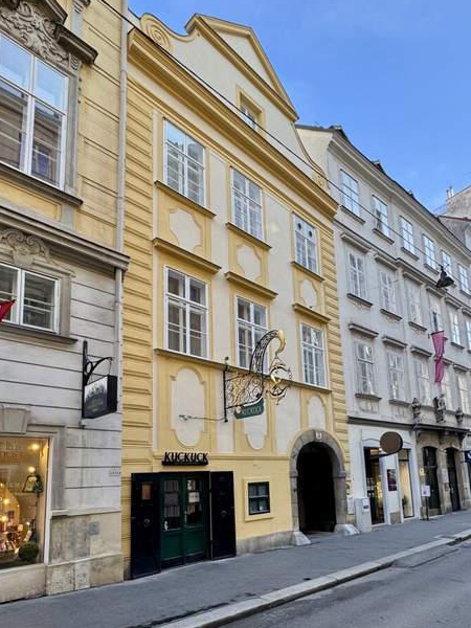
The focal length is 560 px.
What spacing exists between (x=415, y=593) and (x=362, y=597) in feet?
2.72

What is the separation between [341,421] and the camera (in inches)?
688

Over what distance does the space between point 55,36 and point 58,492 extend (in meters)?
8.34

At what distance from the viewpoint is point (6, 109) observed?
953cm

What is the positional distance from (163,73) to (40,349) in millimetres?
7780

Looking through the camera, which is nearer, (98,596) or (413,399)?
(98,596)

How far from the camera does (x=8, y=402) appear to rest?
8.44 m

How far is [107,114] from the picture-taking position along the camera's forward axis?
37.3 feet

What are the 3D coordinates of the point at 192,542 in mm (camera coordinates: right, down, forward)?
(-896, 4697, 11503)

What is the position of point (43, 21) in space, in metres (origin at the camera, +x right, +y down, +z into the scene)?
(-3.63, -5.53, 10.34)

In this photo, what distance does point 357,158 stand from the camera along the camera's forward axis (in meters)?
22.0

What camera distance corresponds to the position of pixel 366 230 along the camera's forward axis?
22.3 meters

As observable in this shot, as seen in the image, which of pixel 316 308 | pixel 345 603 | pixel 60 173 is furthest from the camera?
pixel 316 308

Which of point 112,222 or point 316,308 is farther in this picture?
point 316,308

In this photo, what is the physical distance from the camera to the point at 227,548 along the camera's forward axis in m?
12.1

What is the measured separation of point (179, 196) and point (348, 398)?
9.16m

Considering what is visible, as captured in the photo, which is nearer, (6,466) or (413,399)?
(6,466)

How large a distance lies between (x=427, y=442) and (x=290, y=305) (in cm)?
1038

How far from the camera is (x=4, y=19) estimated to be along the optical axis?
971 centimetres

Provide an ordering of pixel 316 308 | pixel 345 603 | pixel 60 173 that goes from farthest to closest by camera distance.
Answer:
pixel 316 308, pixel 60 173, pixel 345 603

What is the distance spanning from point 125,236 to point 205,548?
22.1 feet

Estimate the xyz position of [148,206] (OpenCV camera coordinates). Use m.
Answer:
(-1.92, -2.35, 12.12)

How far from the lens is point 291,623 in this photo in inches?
289
